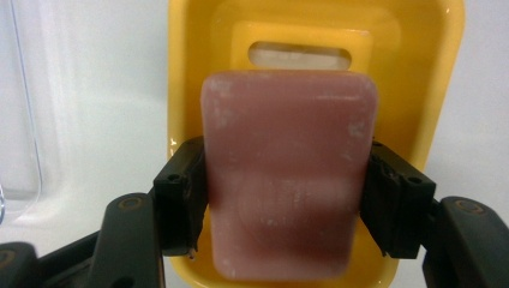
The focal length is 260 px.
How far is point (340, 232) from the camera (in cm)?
7.8
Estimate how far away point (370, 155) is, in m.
0.079
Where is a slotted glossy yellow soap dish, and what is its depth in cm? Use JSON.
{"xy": [389, 39], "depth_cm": 9.9}
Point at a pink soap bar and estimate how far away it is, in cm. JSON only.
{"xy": [288, 119], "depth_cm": 6.6}
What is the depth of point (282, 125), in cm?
6.7
